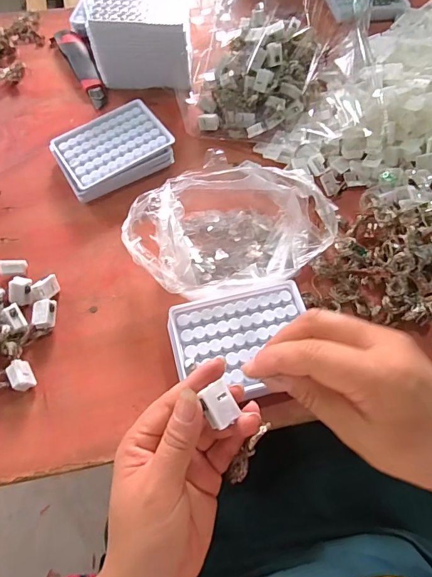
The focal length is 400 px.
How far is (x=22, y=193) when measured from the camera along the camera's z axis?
0.493m

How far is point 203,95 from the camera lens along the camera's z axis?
538mm

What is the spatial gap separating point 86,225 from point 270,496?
369mm

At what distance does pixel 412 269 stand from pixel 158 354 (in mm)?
274

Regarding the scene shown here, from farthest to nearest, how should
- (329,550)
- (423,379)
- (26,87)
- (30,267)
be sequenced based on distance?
(26,87)
(30,267)
(329,550)
(423,379)

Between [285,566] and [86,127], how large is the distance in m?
0.512

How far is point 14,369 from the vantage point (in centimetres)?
37.9

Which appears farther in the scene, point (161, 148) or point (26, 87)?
point (26, 87)

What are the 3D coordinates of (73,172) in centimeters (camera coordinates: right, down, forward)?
(-17.3, -14.1, 47.3)

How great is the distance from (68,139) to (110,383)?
1.010 ft

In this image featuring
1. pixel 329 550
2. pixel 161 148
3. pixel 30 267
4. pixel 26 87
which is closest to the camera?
pixel 329 550

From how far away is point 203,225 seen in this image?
473 millimetres

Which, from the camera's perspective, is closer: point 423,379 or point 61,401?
point 423,379

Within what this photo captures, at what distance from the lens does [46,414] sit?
0.380m

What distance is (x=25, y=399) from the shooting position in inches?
15.20

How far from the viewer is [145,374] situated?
15.76 inches

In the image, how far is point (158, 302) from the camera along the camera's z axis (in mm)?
433

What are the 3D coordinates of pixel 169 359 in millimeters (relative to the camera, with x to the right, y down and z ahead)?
(-47, 69, 405)

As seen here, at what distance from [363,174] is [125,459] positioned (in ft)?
1.407

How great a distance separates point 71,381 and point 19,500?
1.904 feet

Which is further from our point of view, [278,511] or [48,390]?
[278,511]

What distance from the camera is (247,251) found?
461 millimetres

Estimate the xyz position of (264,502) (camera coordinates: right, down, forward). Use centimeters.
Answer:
(5.2, 23.0, 45.8)
